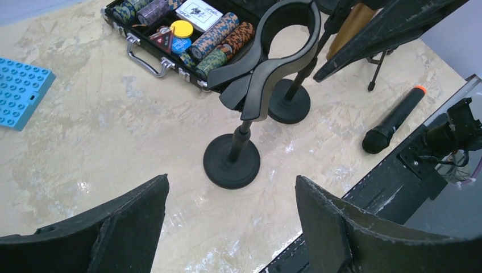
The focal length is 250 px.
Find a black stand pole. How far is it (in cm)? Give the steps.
Location: (231, 161)
Endpoints: (225, 134), (238, 188)
Span in the image = √((238 − 225)² + (188 − 134)²) = 56 px
Physical span ≈ 10.8 cm
Depth = focal length × physical span ÷ span in the image = 250 × 10.8 ÷ 56 = 48.2 cm
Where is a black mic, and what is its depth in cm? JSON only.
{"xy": [378, 136], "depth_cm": 50.4}
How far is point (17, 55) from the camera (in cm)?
49.4
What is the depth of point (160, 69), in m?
0.529
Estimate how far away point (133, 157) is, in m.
0.453
